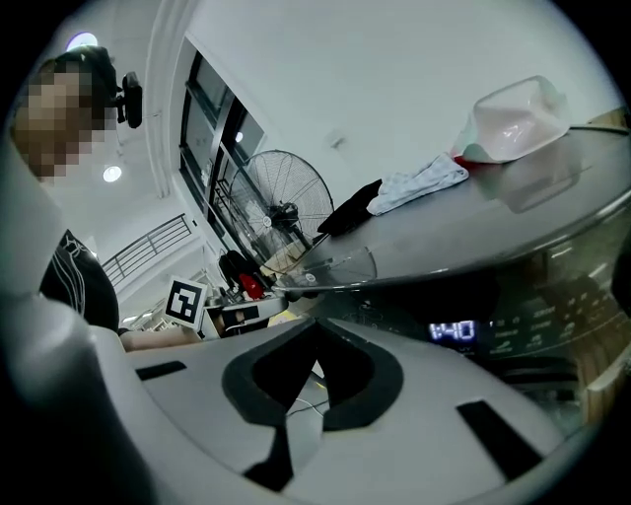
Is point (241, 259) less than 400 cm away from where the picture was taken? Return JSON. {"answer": true}
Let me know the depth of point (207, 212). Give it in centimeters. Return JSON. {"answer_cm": 349.9}
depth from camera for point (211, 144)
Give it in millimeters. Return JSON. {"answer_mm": 2114}
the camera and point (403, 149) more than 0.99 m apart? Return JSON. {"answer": false}
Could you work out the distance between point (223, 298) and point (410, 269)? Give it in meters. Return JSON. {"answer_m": 0.277}
